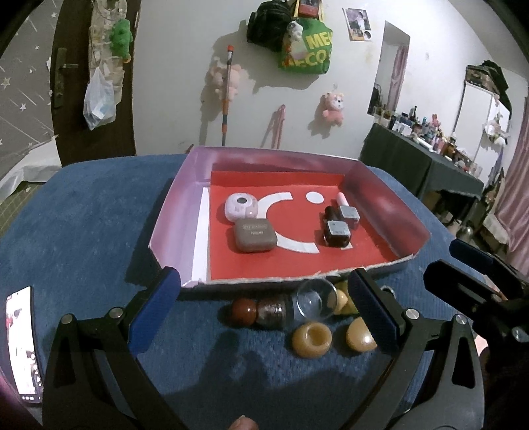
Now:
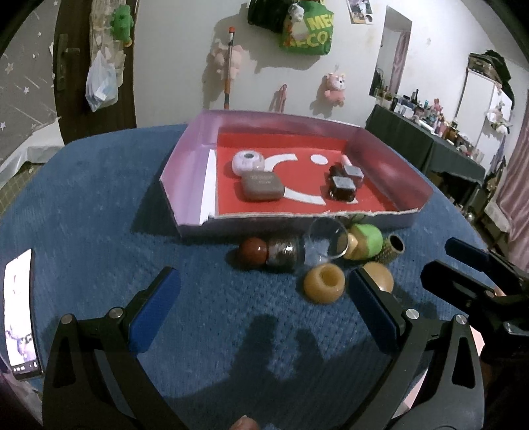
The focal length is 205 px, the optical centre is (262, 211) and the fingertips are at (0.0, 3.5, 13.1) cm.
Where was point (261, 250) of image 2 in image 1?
[250, 311]
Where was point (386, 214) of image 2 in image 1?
[380, 266]
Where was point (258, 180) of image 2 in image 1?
[251, 230]
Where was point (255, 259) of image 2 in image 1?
[245, 318]
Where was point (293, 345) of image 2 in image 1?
[280, 396]
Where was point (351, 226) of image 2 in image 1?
[342, 281]
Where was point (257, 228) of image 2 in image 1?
[247, 287]
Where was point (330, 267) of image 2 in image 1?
[317, 326]
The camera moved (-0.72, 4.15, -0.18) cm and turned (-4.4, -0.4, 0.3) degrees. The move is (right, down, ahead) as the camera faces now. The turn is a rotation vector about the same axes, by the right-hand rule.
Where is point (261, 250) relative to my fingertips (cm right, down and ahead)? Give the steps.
In image 1: (250, 311)
Lens distortion: too large to triangulate
Depth ≈ 16.7 cm
Right of the camera = (x - centre x) * depth / focal length = (261 - 262) * 16.7 / 205 = -0.1 cm
Down from the camera = (y - centre y) * depth / focal length = (250 - 211) * 16.7 / 205 = 3.2 cm
From the fingertips = (right, down, depth) - fingertips = (-0.1, 3.2, 16.7) - (0.0, 3.5, 13.1) = (-0.1, -0.3, 3.6) cm
Is that point where the fingertips would close? no
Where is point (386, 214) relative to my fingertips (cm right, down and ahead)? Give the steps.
In image 1: (380, 266)
Lens distortion: too large to triangulate
Depth ≈ 19.6 cm
Right of the camera ≈ 13.7 cm
Down from the camera ≈ 0.3 cm
From the fingertips = (right, down, depth) - fingertips = (13.7, 0.3, 19.6) - (0.0, 3.5, 13.1) = (13.7, -3.2, 6.5) cm
Is that point where the fingertips would close? no
